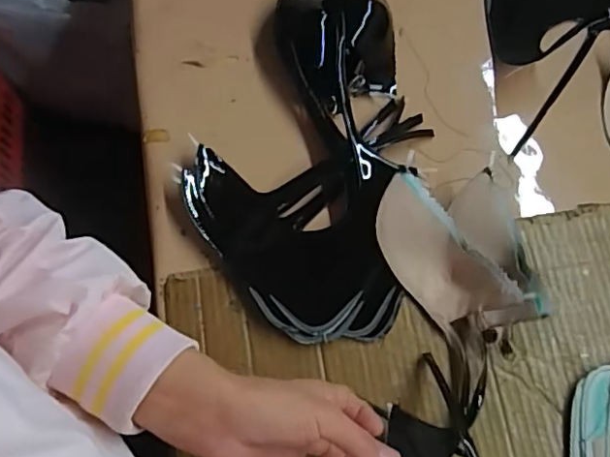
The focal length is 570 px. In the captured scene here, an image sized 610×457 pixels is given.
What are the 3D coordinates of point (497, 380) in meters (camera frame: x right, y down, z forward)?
(0.172, 0.136, 0.495)

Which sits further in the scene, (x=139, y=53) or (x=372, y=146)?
(x=139, y=53)

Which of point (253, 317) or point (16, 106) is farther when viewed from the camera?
point (16, 106)

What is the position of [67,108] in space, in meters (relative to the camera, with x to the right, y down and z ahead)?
(-0.382, -0.193, 0.973)

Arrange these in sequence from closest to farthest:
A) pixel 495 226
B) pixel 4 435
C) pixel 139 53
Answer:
pixel 4 435, pixel 495 226, pixel 139 53

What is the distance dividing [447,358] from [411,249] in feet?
0.35

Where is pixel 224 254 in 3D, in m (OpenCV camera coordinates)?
(-0.074, 0.025, 0.547)

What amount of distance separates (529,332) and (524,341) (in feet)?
0.03

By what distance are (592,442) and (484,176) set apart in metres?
0.25

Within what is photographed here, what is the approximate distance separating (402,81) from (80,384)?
437 mm

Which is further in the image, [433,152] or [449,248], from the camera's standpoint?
[433,152]

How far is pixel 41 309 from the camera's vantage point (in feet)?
1.10

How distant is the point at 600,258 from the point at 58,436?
1.571 feet

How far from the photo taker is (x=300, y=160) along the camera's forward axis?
22.38 inches

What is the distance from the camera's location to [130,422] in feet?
1.12

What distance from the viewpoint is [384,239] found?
52.0 cm

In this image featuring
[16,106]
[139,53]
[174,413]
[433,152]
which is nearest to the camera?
[174,413]

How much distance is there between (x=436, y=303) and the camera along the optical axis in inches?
20.15

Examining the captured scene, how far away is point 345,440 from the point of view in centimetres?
34.2

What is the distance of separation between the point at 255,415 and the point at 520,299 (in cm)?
24.1

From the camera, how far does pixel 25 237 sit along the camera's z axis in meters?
0.35

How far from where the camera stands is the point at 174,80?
629 millimetres

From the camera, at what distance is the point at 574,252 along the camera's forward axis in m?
0.53
